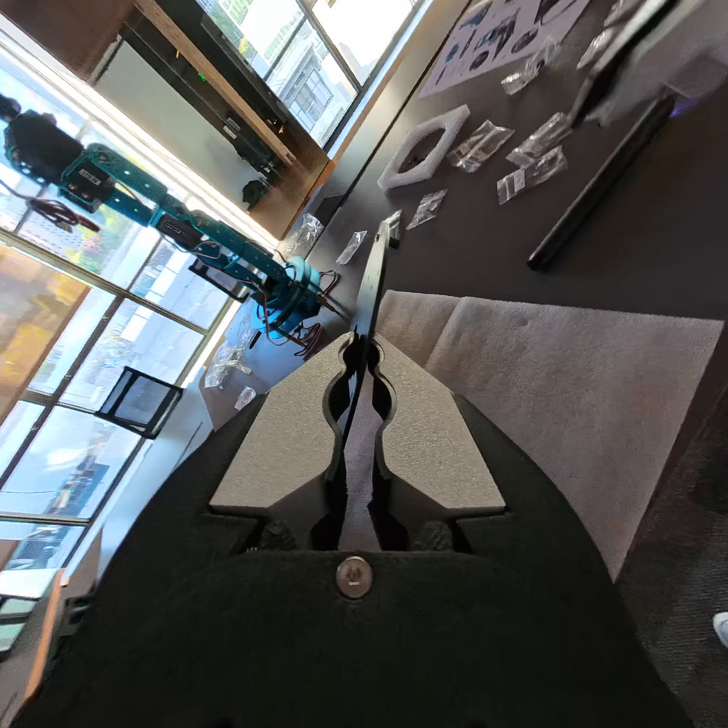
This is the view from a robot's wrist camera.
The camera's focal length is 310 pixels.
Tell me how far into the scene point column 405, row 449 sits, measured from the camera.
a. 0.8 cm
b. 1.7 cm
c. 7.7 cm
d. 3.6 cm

c

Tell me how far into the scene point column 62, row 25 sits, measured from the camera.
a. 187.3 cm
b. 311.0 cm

a

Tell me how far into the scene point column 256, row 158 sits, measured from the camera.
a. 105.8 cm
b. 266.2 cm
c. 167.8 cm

b

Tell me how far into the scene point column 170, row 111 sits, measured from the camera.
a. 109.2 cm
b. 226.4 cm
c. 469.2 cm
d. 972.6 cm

b

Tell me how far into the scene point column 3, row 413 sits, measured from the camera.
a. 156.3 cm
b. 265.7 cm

b

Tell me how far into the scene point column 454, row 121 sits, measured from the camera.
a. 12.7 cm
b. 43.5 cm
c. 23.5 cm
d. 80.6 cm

b

